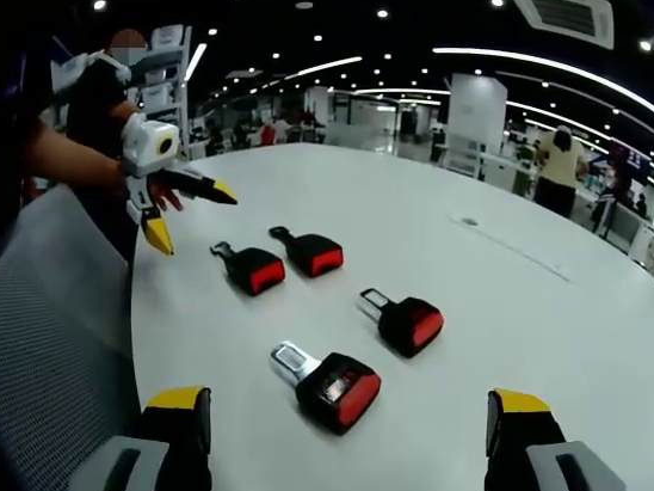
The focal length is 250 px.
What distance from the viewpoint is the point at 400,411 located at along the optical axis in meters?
0.154

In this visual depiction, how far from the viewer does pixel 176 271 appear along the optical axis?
32.2cm

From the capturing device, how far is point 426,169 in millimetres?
1004

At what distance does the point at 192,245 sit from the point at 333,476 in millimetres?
395

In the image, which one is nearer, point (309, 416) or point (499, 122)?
point (309, 416)

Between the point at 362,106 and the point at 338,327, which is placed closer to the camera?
the point at 338,327

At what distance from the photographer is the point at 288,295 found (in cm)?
27.9

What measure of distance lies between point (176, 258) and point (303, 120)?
584.4cm

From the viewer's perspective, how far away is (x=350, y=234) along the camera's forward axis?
1.362 feet

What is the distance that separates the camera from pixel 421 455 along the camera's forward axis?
119mm

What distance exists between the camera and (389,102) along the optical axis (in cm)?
550.9

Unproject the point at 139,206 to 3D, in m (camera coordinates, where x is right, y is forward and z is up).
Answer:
(-0.240, 0.256, 0.057)

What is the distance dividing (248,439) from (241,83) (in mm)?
7401

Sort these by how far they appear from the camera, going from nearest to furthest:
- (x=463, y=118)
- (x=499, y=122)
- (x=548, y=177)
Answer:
1. (x=548, y=177)
2. (x=499, y=122)
3. (x=463, y=118)

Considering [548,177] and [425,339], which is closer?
[425,339]

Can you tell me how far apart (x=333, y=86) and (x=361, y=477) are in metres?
7.344

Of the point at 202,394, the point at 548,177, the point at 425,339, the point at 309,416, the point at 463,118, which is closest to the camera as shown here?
the point at 202,394

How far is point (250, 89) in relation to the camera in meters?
5.694

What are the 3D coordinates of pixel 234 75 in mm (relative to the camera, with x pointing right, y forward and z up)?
(-2478, 5294, 4543)

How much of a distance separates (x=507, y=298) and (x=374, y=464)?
10.45 inches

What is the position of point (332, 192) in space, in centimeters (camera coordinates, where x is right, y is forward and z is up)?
(1.3, 62.9, 13.3)

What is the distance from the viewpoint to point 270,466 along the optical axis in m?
0.116

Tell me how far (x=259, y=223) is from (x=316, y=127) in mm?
5364
